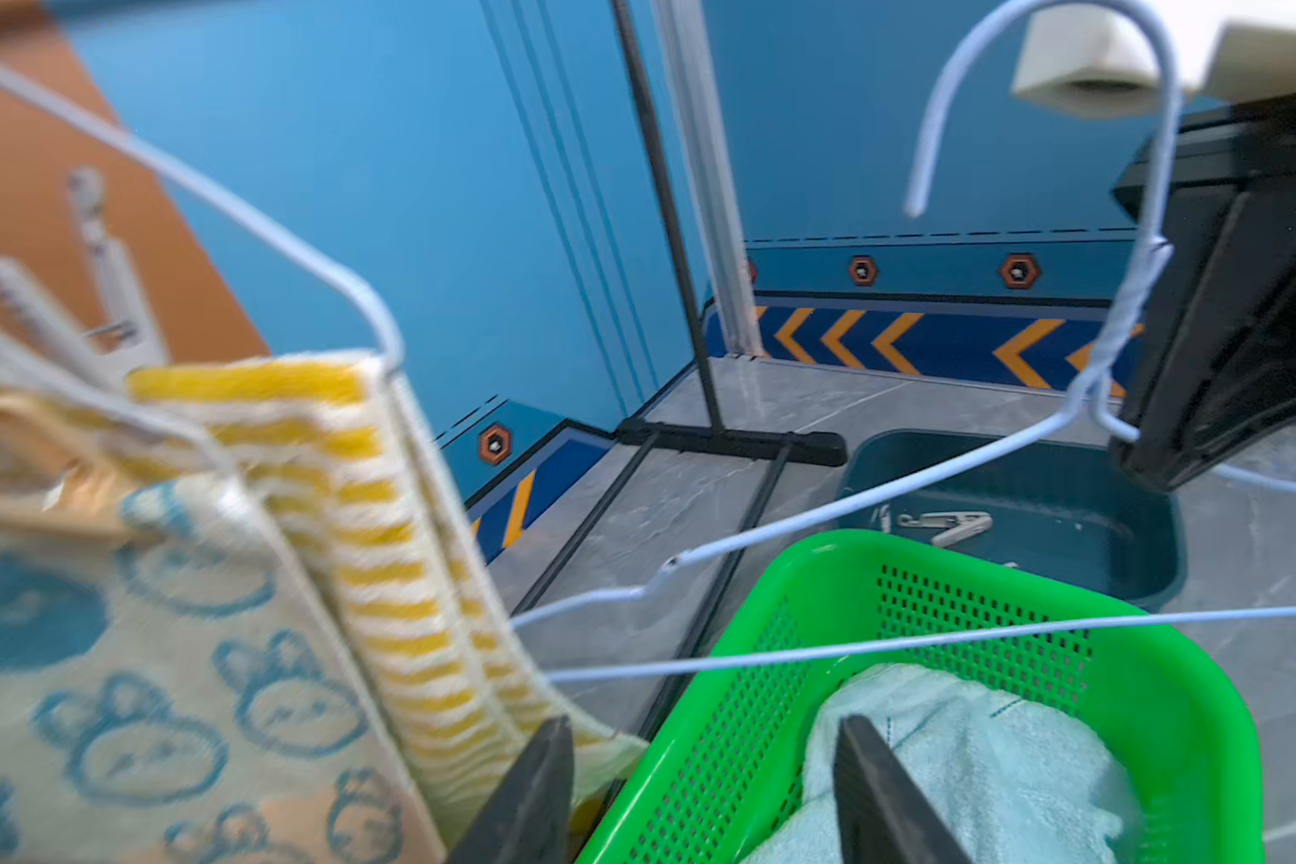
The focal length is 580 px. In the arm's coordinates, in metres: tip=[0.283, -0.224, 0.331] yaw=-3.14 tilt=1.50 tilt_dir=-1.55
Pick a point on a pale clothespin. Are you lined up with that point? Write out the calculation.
Pale clothespin: at (76, 511)
Spot straight below the gripper: below the picture
Offset right in the picture ~ -0.155 m
Offset up in the picture ~ 0.058 m
Picture right, in the arm's axes = (cos(yaw), sin(yaw)) = (cos(-3.14), sin(-3.14)) = (-1.000, -0.002)
Picture up, in the arm's axes = (-sin(yaw), cos(yaw)) = (0.002, -1.000)
Move = offset right * picture right + offset up * picture up = -0.155 * (-1.000, -0.002) + 0.058 * (0.002, -1.000) = (0.155, -0.058) m
New position = tip + move = (0.283, -0.224) + (0.155, -0.058) = (0.438, -0.282) m
Distance to move = sqrt(0.155**2 + (-0.058)**2) = 0.165 m
Lined up (within 0.02 m)? 0.165 >= 0.02, so no
